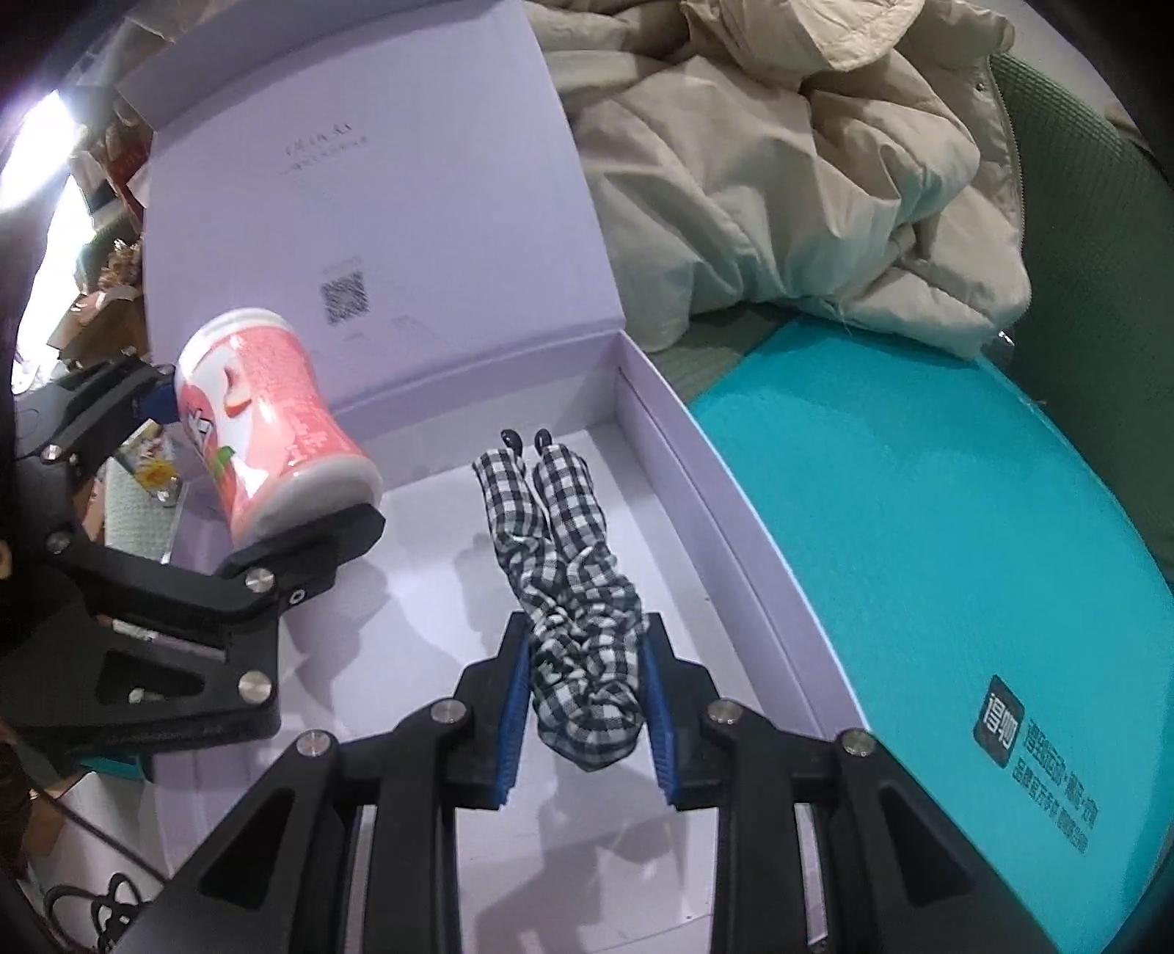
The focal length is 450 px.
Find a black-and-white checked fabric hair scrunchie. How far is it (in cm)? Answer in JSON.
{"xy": [585, 610], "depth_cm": 10.9}
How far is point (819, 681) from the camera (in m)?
0.107
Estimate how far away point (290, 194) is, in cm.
13.1
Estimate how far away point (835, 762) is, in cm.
6.0
